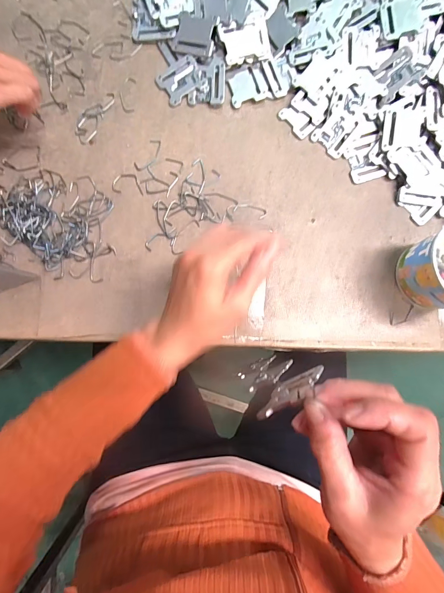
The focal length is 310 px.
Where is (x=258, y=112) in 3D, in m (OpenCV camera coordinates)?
(0.045, -0.225, 0.381)

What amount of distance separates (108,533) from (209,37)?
556 mm

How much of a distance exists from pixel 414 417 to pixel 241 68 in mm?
411

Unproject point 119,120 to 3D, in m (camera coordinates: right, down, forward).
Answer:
(-0.122, -0.208, 0.369)

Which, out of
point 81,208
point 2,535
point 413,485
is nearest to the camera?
point 413,485

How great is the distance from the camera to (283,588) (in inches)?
8.31

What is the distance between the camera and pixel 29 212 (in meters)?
0.35

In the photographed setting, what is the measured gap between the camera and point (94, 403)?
0.772 feet

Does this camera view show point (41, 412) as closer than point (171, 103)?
Yes

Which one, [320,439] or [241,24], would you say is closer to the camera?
[320,439]

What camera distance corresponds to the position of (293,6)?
0.38m

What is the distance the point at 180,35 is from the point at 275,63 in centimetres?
11.8

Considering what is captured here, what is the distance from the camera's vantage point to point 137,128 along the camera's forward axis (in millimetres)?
370

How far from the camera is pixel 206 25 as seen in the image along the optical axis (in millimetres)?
367

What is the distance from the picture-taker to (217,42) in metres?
0.37

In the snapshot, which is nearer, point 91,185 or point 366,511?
point 366,511

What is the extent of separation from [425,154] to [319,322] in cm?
23.4

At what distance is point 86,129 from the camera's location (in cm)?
36.6

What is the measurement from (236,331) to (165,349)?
11.8 cm

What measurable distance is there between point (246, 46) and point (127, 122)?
0.550ft

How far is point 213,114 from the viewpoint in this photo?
1.237 ft

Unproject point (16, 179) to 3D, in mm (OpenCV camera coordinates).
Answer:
(-232, -132, 353)

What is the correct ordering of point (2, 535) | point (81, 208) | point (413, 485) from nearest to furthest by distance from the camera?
point (413, 485), point (2, 535), point (81, 208)
